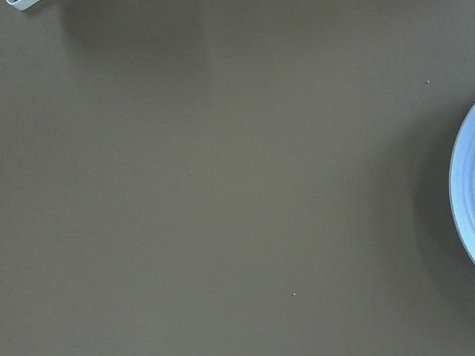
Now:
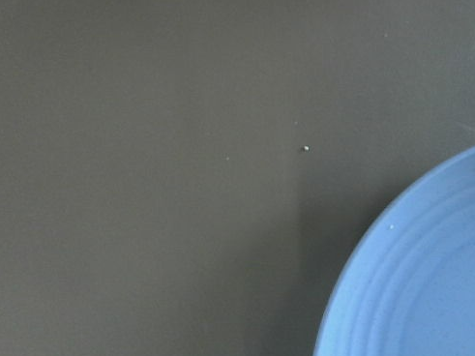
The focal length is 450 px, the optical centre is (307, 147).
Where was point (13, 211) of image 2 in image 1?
[288, 126]
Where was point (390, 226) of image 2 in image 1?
out of view
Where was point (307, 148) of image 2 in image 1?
[428, 81]
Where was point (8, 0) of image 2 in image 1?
[274, 25]
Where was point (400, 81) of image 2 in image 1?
[473, 42]
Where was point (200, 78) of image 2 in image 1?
[370, 52]
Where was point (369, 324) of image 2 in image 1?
[472, 168]
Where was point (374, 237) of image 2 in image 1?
[471, 118]
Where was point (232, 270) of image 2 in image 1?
[397, 147]
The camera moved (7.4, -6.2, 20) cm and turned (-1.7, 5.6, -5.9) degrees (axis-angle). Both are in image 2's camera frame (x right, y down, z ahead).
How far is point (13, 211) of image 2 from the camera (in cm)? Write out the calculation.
Same point in image 1: (288, 126)
Lens distortion: small
Without the rotation = (288, 126) rotated by (1.7, -5.6, 5.9) degrees = (247, 108)
Shift in x = 247 - 13 = 234 px
Pixels from centre = 247 - 307 = -60 px
Depth = (focal length * move right - pixels from centre * move ahead) / shift = (450 * 7.4 - (-60) * 20) / 234 = (3330 - (-1200)) / 234 = 4530 / 234 = 19.4 cm
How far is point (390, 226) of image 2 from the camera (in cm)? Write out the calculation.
Same point in image 1: out of view, so can't triangulate
Depth by eye: about 19.3 cm
